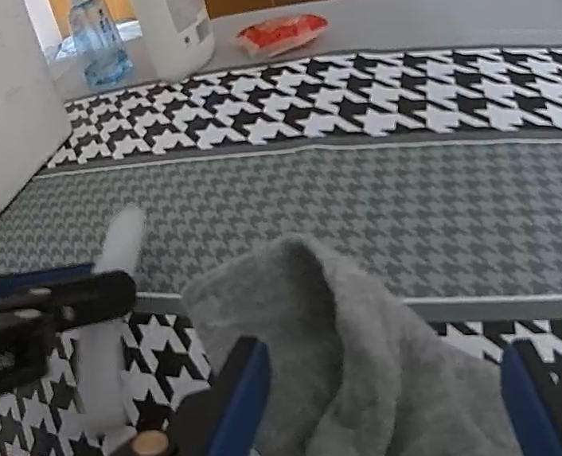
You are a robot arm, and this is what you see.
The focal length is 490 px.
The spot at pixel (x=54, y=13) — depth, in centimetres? Close to 156.3 cm.
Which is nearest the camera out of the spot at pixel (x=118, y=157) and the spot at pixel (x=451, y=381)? The spot at pixel (x=451, y=381) is closer to the camera.
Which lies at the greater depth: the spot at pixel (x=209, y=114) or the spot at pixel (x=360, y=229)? The spot at pixel (x=209, y=114) is farther.
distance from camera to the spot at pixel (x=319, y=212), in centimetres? Its depth is about 22.8 cm.
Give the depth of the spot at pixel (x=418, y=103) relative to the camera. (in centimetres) About 28.1 cm from the camera.
